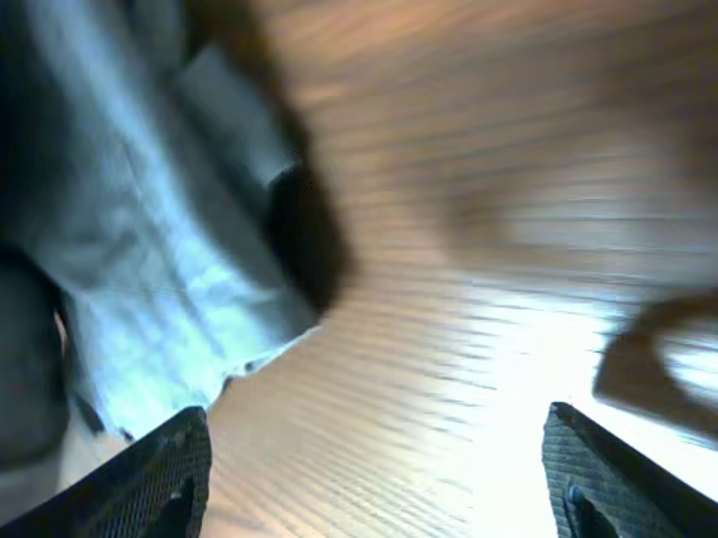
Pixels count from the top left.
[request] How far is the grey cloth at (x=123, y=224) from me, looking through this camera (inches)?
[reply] Around 6.5 in.
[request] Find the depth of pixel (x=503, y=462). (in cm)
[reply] It's about 12.2 cm away.
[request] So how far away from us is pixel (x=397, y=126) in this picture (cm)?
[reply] I'd say 11.8 cm.
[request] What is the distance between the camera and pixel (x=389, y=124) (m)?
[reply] Around 0.120 m.
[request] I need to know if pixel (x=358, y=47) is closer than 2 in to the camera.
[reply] Nope.
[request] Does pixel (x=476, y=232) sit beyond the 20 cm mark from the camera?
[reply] Nope.
